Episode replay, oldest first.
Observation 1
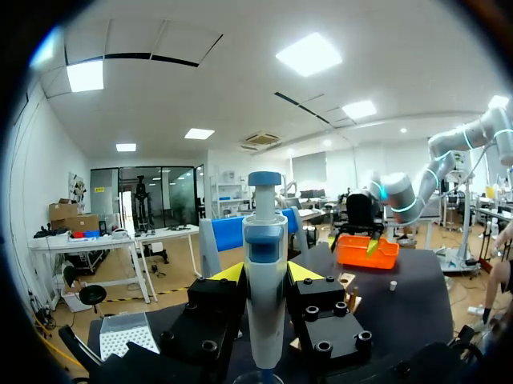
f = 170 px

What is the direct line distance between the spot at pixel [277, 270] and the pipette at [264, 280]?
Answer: About 0.01 m.
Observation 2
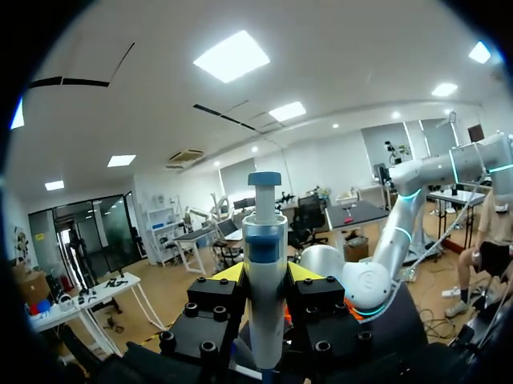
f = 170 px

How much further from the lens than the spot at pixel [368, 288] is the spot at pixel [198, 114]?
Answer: The spot at pixel [198, 114] is 1.94 m farther back.
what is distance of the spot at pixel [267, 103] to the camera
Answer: Somewhere near 2.38 m.
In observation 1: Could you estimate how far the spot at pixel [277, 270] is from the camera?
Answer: Somewhere near 0.10 m.
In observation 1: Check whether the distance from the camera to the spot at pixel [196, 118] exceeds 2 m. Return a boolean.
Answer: true
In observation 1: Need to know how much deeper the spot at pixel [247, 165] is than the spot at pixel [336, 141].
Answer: Close to 1.32 m.
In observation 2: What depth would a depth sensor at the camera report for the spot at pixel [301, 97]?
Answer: It's roughly 2.38 m from the lens.
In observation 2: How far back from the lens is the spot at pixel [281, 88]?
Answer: The spot at pixel [281, 88] sits about 2.04 m away.
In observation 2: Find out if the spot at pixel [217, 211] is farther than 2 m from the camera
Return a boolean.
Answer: true
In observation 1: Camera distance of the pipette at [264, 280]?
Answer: Around 0.10 m.
